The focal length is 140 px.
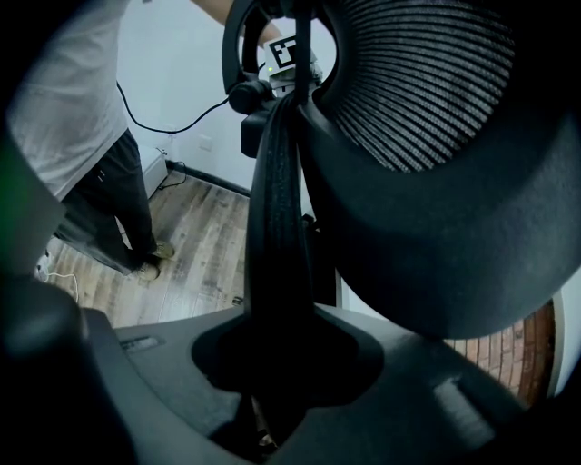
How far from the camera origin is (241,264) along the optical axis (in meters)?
1.007

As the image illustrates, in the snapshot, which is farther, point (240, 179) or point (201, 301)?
point (240, 179)

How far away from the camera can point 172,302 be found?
0.663m

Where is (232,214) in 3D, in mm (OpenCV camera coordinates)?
(-511, -148, 1137)

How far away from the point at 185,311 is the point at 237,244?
2.006ft

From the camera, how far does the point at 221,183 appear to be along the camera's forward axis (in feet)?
3.690

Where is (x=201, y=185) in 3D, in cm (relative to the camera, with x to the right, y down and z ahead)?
(-81.4, -41.9, 108.7)

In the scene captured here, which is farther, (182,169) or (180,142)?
(182,169)

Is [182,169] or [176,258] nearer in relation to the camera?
[176,258]

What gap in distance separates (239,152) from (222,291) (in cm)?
101.1

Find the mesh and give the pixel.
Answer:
(426,82)

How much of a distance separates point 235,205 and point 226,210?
0.098m

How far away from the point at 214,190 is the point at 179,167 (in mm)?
397

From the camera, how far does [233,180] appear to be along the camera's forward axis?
1103mm

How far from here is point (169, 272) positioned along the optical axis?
2.375 ft

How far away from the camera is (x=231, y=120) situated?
694 mm

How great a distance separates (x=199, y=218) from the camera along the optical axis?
975 millimetres

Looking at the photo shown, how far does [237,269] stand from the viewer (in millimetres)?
978
